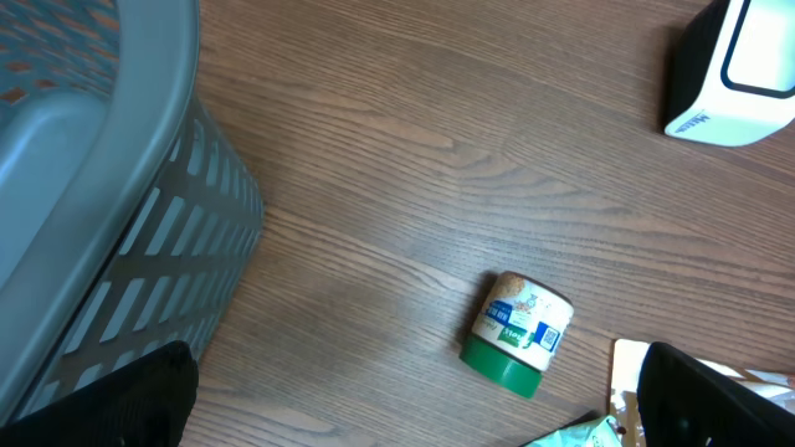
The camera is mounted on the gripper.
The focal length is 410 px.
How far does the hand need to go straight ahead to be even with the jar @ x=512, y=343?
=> Still 16.5 centimeters.
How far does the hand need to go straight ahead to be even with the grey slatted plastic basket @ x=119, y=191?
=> Still 1.9 centimeters.
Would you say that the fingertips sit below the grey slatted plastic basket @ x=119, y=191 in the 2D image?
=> Yes.
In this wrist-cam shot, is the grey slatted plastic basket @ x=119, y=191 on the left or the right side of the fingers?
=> Going by the photo, left.
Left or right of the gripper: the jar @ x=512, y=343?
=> Right!
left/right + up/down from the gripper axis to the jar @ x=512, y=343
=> Move 8.7 centimeters right and 14.4 centimeters down.
